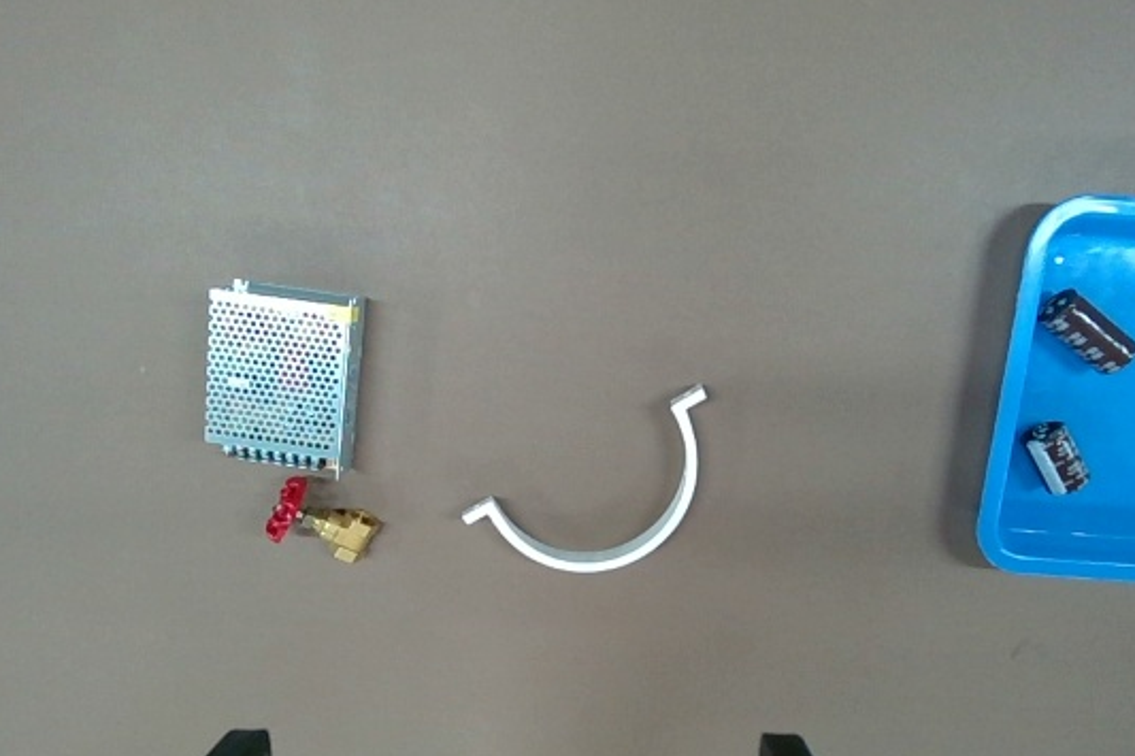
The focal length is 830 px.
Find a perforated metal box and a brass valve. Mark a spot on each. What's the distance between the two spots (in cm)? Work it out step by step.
Perforated metal box: pixel (282, 378), depth ≈ 57.7 cm
Brass valve: pixel (331, 527), depth ≈ 61.4 cm
Difference across the image ≈ 11.0 cm
Depth difference = 61.4 − 57.7 = 3.7 cm
Distance = √(difference across the image² + depth difference²) = √(11.0² + 3.7²) = 11.6 cm
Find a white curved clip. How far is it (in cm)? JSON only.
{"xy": [646, 546], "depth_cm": 60.7}
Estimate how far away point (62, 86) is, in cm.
57.2
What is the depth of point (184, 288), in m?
0.601
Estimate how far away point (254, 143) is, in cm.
57.6
